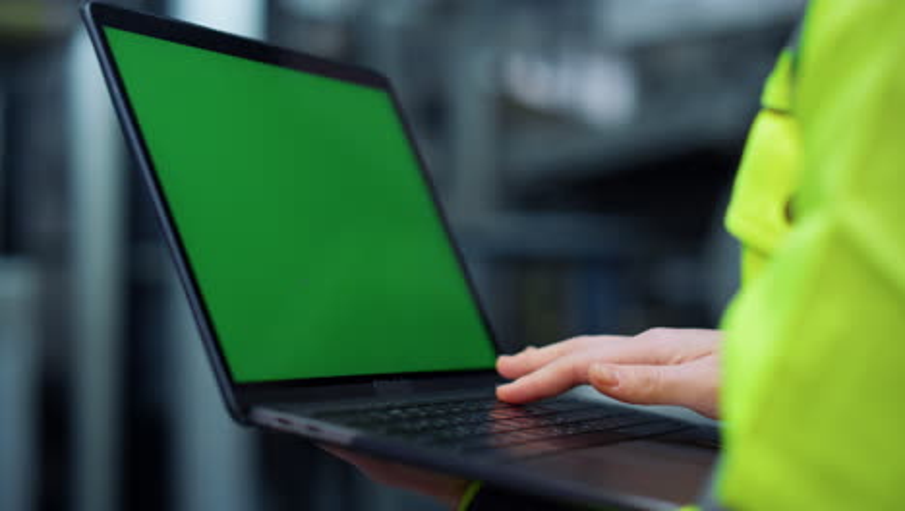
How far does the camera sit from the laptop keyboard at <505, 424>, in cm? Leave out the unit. 75.1
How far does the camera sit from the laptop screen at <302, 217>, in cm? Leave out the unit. 84.6
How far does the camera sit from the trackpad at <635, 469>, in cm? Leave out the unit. 66.4
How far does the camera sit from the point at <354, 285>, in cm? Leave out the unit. 86.6
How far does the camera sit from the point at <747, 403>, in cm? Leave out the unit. 52.7
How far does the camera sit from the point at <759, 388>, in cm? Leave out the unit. 52.4
